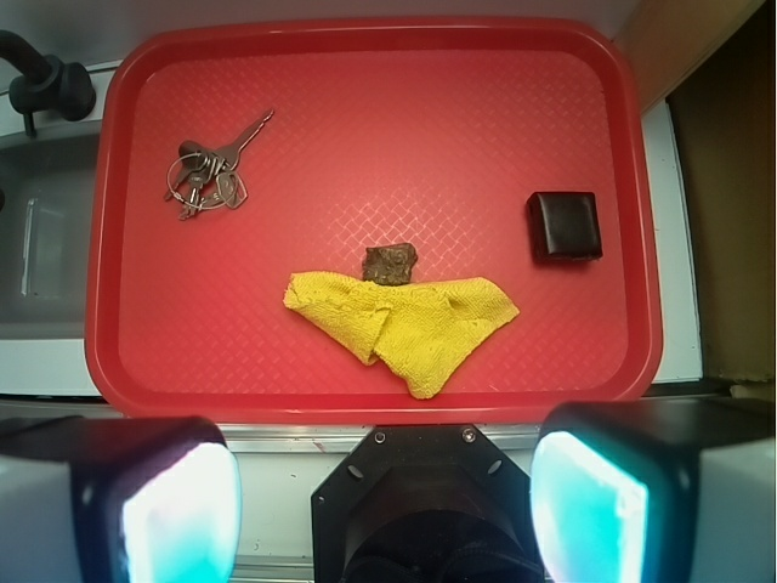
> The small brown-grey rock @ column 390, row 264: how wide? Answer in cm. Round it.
4 cm.
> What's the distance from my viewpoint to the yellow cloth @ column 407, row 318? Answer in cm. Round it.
29 cm.
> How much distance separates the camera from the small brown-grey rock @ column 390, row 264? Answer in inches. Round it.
12 in.
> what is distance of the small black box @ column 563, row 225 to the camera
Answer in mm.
284 mm.
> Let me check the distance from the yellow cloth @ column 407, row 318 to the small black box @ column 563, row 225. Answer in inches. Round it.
5 in.
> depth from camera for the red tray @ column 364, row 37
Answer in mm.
313 mm.
